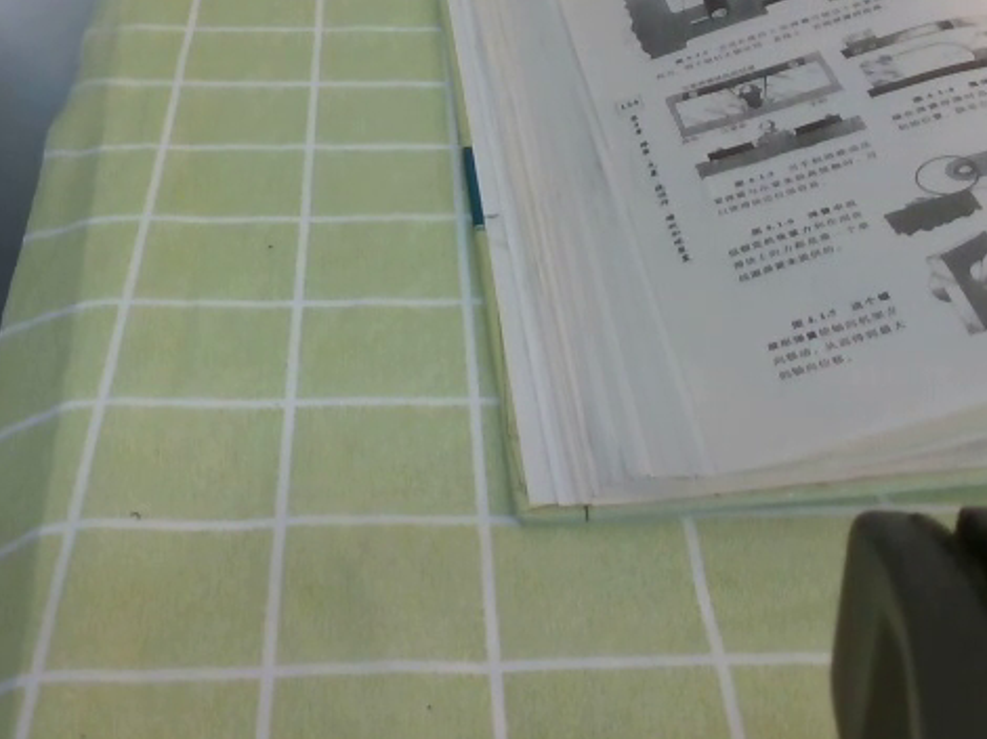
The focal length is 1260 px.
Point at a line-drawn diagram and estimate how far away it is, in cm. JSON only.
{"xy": [736, 99], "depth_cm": 43.4}
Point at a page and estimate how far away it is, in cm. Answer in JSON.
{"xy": [862, 160], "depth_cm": 38.8}
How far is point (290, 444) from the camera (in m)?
0.346
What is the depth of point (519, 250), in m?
0.407
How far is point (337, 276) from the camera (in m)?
0.403
